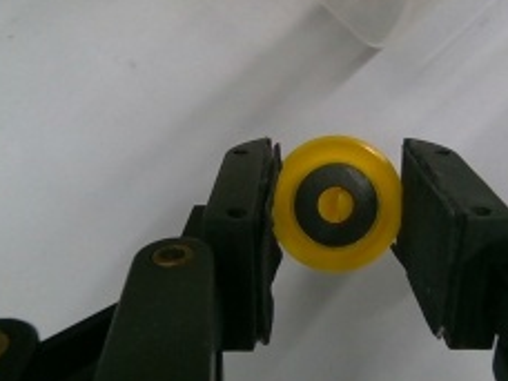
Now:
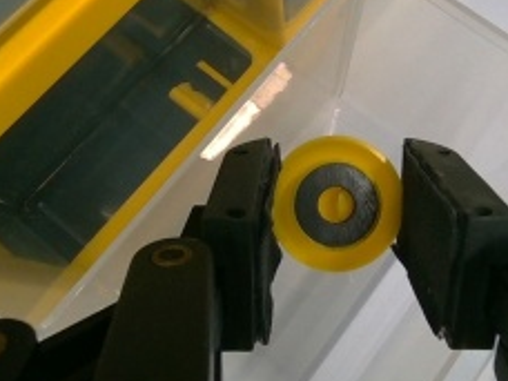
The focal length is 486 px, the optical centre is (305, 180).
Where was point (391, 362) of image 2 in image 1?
[500, 28]
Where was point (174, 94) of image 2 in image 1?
out of view
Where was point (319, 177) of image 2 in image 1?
moved
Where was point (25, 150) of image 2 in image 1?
out of view
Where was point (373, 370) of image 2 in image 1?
[477, 34]
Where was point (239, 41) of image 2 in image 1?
out of view
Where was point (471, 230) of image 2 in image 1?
on the gripper
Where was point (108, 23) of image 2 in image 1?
out of view
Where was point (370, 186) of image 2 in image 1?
moved
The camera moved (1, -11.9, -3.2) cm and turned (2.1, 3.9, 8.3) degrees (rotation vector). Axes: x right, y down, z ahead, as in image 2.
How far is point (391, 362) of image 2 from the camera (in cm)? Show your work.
Match in image 1: (500, 28)
Lens distortion: small
Corrected for the turn = (500, 28) rotated by (-2.1, -3.9, -8.3) degrees = (439, 27)
Shift in y = 27 - 362 = -335 px
Pixels from centre = 27 - 180 = -153 px
Depth = (focal length × move down - pixels from centre × move ahead) / shift = (486 × (-11.9) - (-153) × (-3.2)) / (-335) = (-5783.4 - 489.6) / (-335) = -6273 / (-335) = 18.7 cm
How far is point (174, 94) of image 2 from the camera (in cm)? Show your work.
Match in image 1: out of view, so can't triangulate
Estimated depth ≈ 20.3 cm
